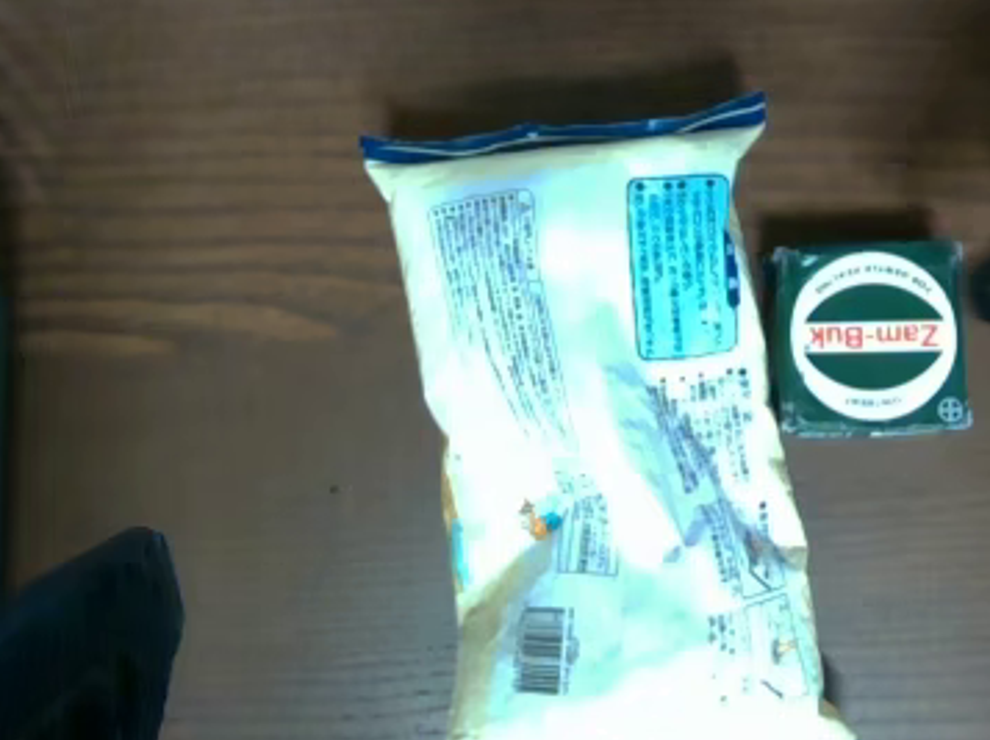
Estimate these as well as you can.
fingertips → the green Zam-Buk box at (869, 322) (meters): 0.22
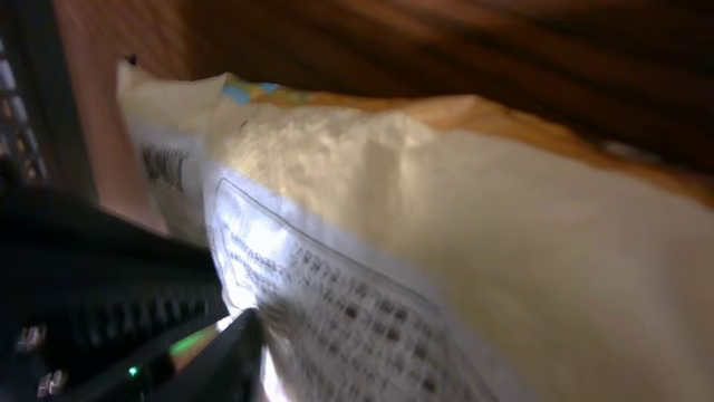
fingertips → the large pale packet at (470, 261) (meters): 0.04
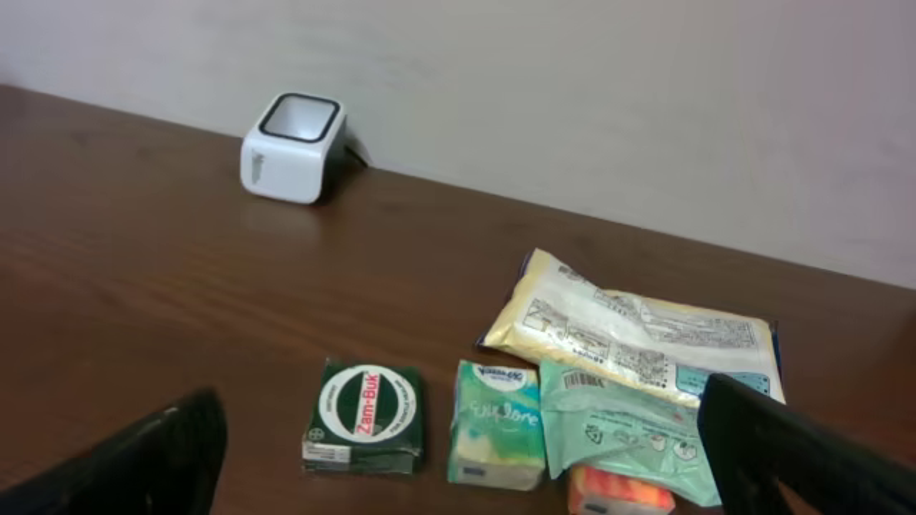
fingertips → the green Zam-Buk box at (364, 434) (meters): 0.17
